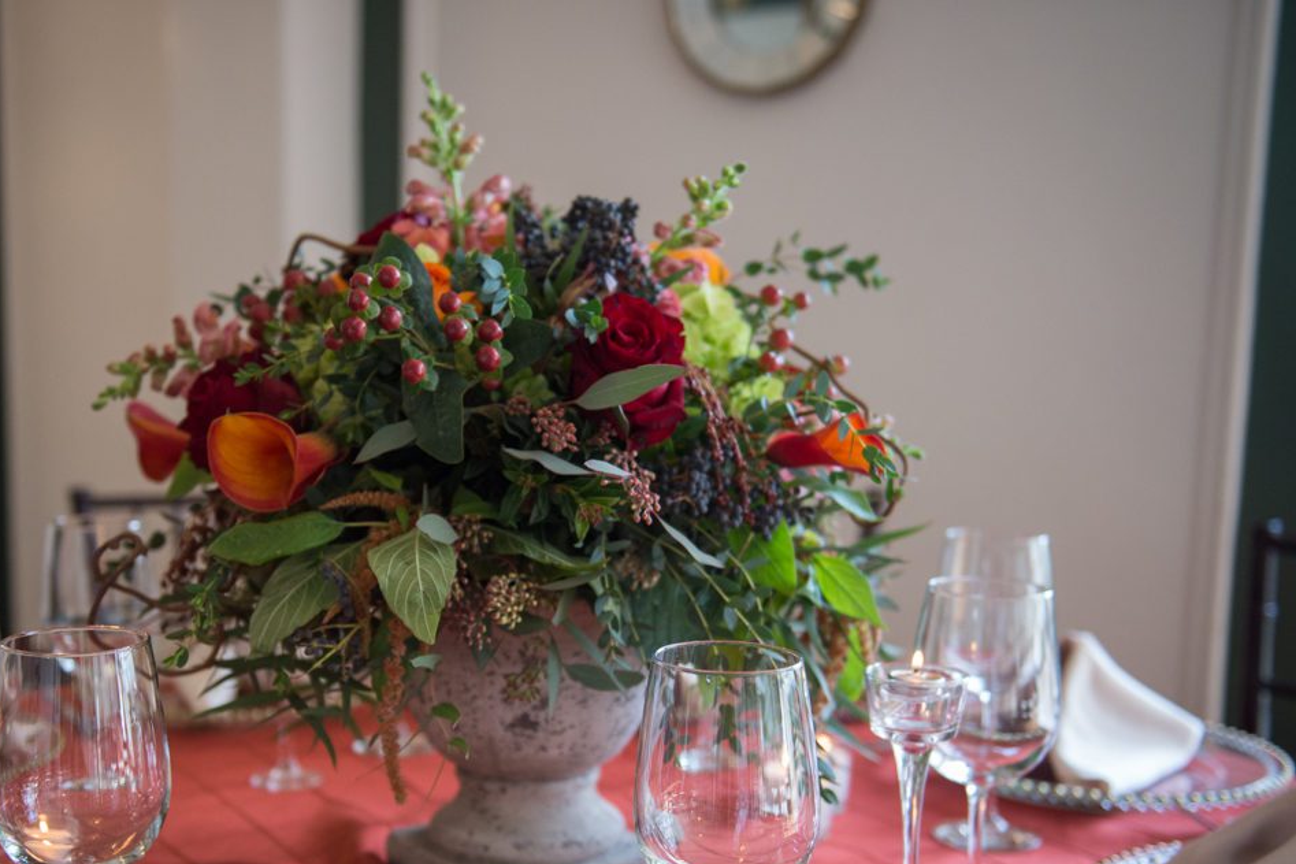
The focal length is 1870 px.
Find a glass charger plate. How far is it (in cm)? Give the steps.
Position in the image: (1183, 790)
Opposite edges: (1005, 797), (1293, 764)
Apparent span = √((1293 − 1005)² + (797 − 764)²) = 290 px
True span ≈ 20.0 cm
Depth = focal length × true span ÷ apparent span = 1870 × 20.0 ÷ 290 = 129.0 cm
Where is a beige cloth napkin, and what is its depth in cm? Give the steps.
Position in the image: (1117, 725)
Opposite edges: (1062, 642), (1163, 778)
Apparent span = √((1163 − 1062)² + (778 − 642)²) = 169 px
True span ≈ 12.1 cm
Depth = focal length × true span ÷ apparent span = 1870 × 12.1 ÷ 169 = 133.9 cm
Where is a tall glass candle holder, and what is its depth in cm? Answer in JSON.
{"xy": [913, 737], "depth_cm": 97.2}
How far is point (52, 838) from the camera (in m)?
0.891
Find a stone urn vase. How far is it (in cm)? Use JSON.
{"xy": [522, 794], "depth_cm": 115.1}
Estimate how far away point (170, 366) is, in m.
1.166
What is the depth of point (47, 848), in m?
0.890
